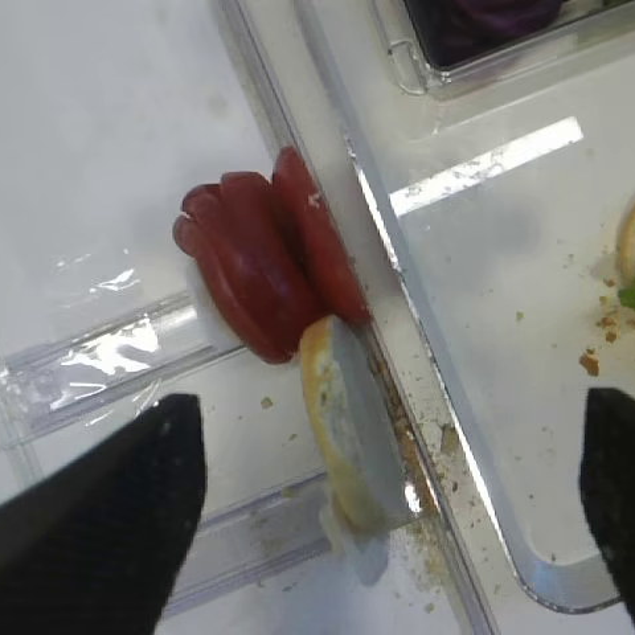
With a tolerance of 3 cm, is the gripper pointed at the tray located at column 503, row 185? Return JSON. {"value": false}
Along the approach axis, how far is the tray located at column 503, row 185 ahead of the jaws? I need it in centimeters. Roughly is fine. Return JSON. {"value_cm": 20}
